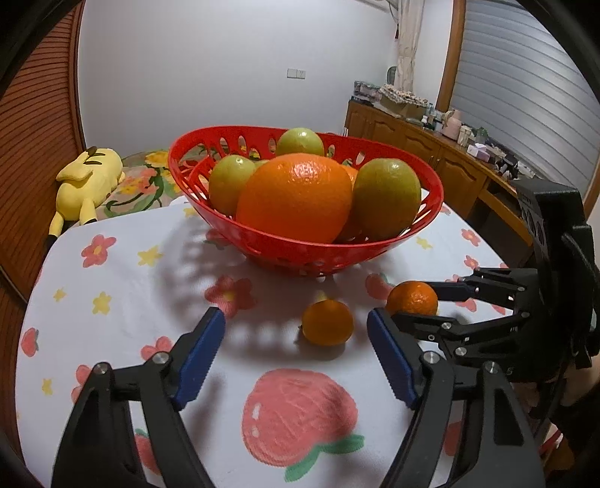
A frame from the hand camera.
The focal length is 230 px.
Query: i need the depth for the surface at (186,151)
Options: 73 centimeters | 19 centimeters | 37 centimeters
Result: 19 centimeters
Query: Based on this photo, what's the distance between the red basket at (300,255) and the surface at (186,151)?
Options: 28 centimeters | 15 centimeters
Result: 15 centimeters
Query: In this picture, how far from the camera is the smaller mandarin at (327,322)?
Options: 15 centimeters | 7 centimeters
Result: 15 centimeters
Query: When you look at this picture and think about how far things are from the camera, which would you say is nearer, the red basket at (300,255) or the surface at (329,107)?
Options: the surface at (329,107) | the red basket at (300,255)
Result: the red basket at (300,255)
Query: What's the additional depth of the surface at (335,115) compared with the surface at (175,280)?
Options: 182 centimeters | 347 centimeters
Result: 182 centimeters
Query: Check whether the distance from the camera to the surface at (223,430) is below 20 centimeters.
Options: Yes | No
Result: Yes
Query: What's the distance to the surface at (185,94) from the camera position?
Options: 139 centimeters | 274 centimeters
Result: 139 centimeters
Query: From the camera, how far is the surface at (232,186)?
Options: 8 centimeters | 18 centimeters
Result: 18 centimeters
